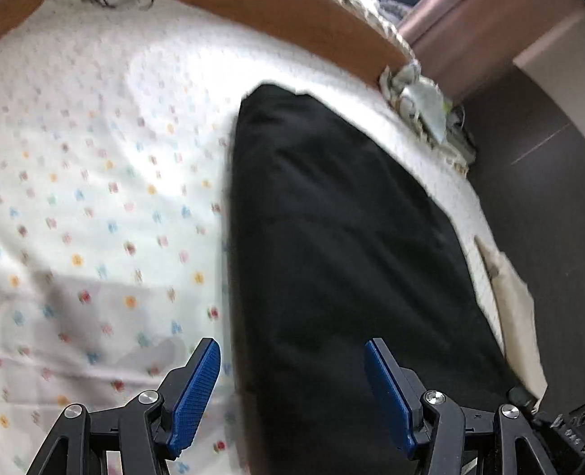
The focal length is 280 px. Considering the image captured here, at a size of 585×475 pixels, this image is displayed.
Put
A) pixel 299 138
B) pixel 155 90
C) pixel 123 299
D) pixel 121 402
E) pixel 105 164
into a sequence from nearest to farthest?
pixel 121 402 < pixel 123 299 < pixel 105 164 < pixel 299 138 < pixel 155 90

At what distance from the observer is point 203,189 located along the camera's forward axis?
0.690 feet

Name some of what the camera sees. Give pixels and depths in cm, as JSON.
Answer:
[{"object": "black garment", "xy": [332, 272], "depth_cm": 16.1}]

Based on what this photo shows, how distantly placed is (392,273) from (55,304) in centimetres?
21.8

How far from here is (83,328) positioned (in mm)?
110

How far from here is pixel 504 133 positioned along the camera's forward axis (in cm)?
125.3

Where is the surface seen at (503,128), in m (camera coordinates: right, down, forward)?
(1.304, -0.732, 1.257)

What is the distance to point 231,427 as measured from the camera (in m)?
0.12

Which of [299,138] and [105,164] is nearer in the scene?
[105,164]

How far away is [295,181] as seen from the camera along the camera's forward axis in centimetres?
18.7

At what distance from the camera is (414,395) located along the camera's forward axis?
68 millimetres

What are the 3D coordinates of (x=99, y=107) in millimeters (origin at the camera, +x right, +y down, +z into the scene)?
(-173, -125, 186)

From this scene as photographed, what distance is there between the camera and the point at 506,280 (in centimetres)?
43.4

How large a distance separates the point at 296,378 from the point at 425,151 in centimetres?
61.5

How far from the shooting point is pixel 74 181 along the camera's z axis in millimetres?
145

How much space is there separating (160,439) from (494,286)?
60.3 cm

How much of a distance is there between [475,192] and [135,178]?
177.4 cm

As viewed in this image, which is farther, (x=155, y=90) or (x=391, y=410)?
(x=155, y=90)
